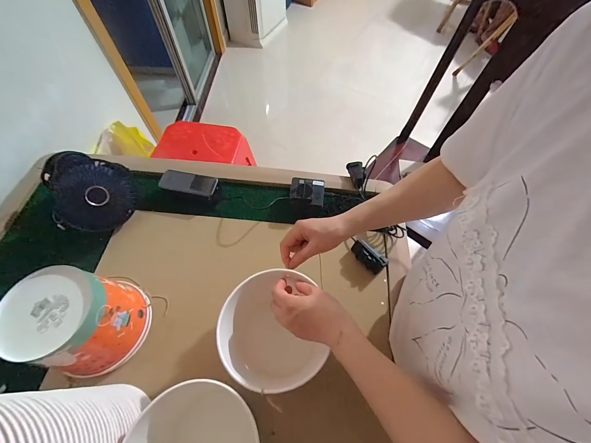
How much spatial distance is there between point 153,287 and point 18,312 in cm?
19.5

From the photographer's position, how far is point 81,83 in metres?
1.076

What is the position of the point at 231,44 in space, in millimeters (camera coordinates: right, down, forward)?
(-578, -1585, 2435)

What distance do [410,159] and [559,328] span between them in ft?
3.623

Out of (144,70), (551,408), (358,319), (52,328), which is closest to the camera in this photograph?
(551,408)

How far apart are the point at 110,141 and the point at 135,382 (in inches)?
36.18

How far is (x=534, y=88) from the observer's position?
9.21 inches

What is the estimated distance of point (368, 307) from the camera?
1.742 ft

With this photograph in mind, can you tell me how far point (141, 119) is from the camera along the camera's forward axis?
50.87 inches

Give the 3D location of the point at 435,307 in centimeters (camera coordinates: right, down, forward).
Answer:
(16.1, 9.8, 31.1)

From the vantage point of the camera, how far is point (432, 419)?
0.926 feet

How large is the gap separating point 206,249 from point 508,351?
528 mm

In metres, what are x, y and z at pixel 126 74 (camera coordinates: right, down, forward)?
(-0.730, -0.637, 1.177)

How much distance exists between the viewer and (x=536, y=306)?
0.629ft

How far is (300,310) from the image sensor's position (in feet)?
1.153

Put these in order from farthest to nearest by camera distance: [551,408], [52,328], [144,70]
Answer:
1. [144,70]
2. [52,328]
3. [551,408]

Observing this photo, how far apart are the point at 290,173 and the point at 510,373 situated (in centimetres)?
57.1

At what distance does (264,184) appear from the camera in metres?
0.670

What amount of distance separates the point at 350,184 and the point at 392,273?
233 mm

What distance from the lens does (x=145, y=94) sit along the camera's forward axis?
6.688ft

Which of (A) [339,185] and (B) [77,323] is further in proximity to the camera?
(A) [339,185]

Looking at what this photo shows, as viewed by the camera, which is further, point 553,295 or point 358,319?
point 358,319

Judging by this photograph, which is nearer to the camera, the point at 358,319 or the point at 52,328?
the point at 52,328
